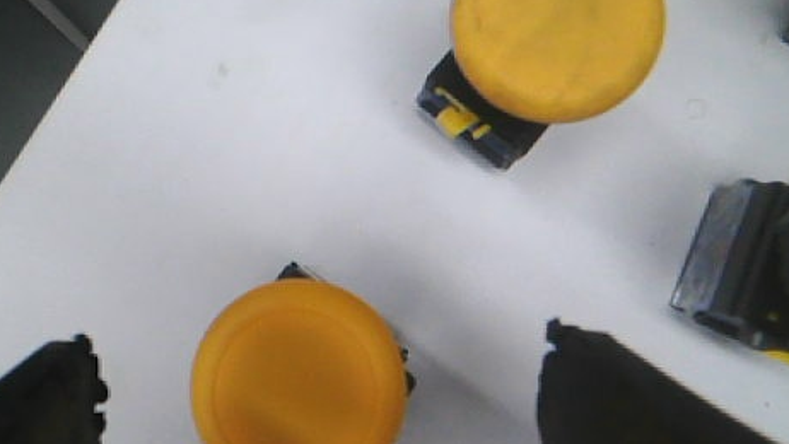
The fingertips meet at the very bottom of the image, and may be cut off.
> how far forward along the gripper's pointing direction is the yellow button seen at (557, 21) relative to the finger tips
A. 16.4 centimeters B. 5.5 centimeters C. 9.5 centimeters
B
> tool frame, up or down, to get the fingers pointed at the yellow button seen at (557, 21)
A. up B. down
A
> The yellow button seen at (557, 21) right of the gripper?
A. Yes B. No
A
